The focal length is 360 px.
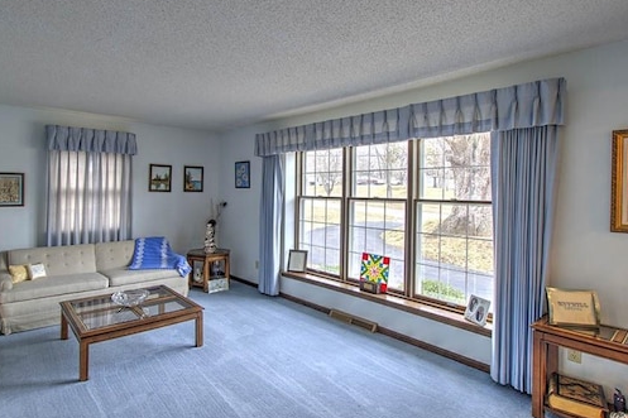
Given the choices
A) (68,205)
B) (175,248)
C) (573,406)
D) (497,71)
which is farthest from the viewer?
(175,248)

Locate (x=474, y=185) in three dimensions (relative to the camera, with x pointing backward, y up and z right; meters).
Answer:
(-3.16, 0.21, 1.35)

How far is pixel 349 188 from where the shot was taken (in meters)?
4.14

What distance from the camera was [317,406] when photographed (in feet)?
7.90

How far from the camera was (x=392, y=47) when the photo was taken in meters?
2.33

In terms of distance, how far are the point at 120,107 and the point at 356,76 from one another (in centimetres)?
280

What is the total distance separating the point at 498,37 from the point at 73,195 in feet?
15.4

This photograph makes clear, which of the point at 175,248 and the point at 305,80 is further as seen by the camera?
the point at 175,248

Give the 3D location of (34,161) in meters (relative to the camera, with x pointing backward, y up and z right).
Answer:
(-4.03, 0.58, -3.37)

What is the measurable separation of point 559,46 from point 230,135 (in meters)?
4.29

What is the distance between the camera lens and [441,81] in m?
3.07

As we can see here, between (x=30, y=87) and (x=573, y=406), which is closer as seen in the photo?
(x=573, y=406)

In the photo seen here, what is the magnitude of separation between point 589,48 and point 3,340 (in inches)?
203

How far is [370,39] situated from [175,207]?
4106 mm

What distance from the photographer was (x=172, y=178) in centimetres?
525

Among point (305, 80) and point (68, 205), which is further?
point (68, 205)

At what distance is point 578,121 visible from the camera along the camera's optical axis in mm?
2500

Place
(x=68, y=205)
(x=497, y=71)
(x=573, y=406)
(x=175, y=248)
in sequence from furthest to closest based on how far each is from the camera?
(x=175, y=248), (x=68, y=205), (x=497, y=71), (x=573, y=406)

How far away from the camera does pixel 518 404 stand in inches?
101

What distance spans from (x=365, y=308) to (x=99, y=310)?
2.53 metres

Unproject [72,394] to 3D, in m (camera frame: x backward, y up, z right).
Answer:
(-2.37, -1.25, -1.64)

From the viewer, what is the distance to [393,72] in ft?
9.28

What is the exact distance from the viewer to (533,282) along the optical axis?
263 centimetres
